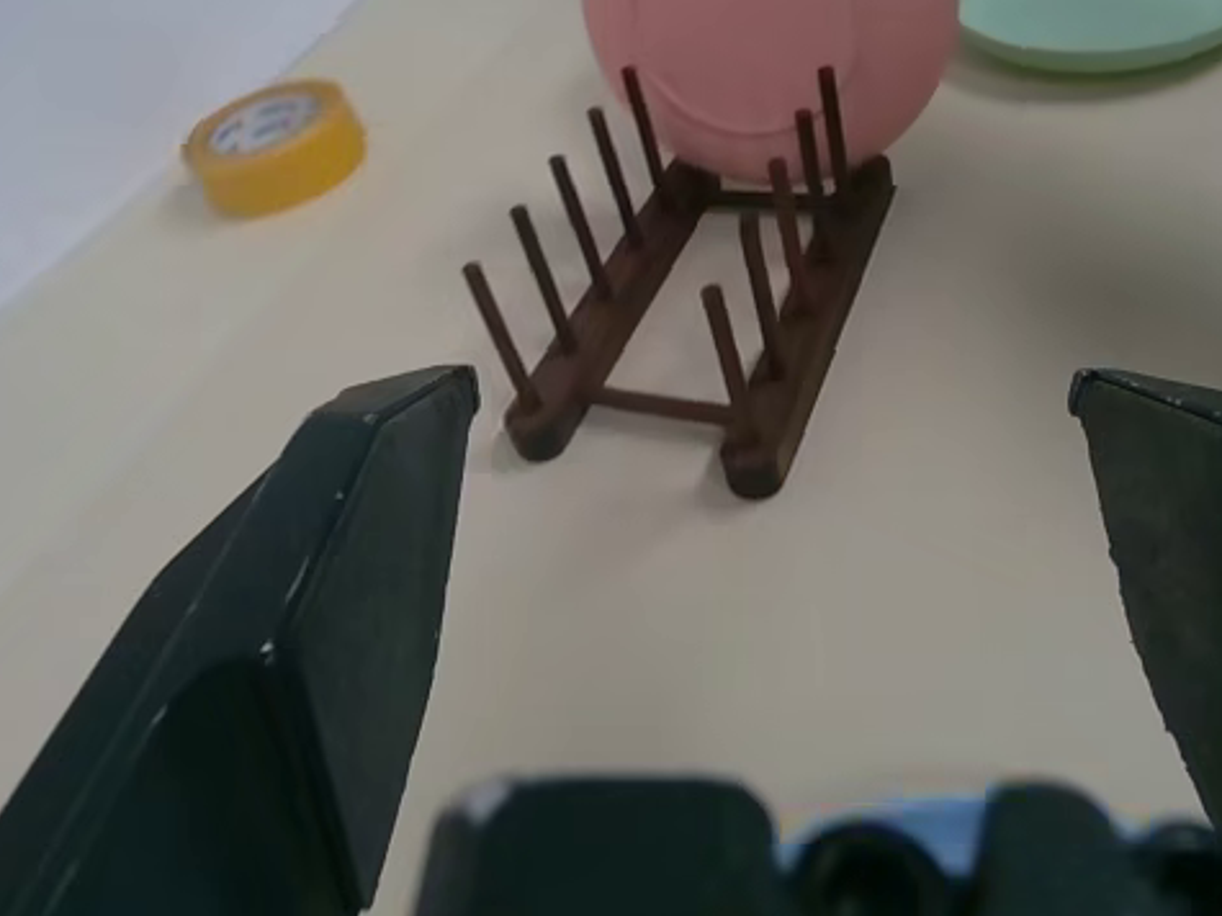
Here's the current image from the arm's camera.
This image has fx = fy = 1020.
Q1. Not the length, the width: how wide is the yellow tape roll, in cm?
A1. 9.7

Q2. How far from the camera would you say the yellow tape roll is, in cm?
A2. 60.6

